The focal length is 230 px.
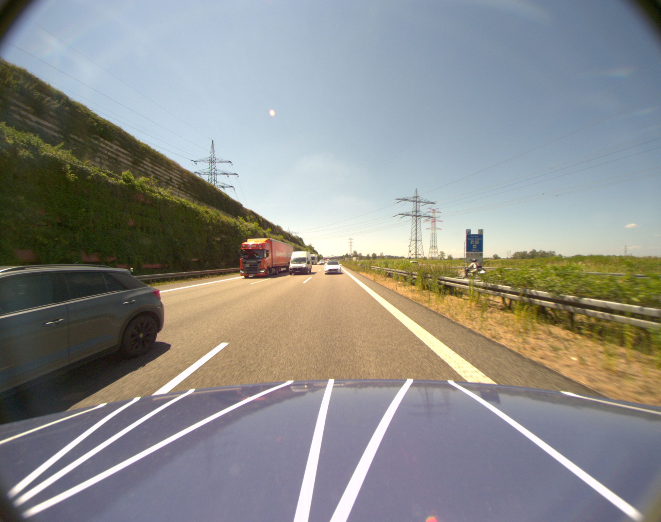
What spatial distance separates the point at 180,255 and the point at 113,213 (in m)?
6.90

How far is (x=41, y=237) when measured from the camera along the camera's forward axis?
1295cm

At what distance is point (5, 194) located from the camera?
1207 centimetres

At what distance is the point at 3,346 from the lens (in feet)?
7.45

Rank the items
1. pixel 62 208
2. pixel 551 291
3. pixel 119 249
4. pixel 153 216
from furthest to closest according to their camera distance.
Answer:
pixel 153 216, pixel 119 249, pixel 62 208, pixel 551 291

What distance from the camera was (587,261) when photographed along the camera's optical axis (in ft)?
83.2

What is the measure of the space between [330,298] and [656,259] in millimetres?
29871

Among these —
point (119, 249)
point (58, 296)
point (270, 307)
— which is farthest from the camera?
point (119, 249)

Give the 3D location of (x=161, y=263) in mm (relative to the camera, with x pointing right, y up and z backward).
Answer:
(-16214, -8, -22099)

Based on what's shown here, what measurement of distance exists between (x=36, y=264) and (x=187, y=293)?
9130 millimetres

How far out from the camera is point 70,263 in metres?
14.3

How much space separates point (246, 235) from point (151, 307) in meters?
41.7

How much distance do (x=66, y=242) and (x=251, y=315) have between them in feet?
50.0

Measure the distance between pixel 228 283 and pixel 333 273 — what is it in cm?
1071

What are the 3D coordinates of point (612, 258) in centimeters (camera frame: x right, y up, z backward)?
(2777, 48, -2296)

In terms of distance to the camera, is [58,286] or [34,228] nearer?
[58,286]

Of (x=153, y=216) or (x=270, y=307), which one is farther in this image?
(x=153, y=216)

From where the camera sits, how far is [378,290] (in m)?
11.9

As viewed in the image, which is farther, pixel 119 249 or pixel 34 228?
pixel 119 249

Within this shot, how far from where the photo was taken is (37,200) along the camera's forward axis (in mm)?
13390

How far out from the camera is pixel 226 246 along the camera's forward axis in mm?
36511

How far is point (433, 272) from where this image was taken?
10.2 m

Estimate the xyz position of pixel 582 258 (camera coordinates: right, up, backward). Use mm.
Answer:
(28350, 630, -26290)
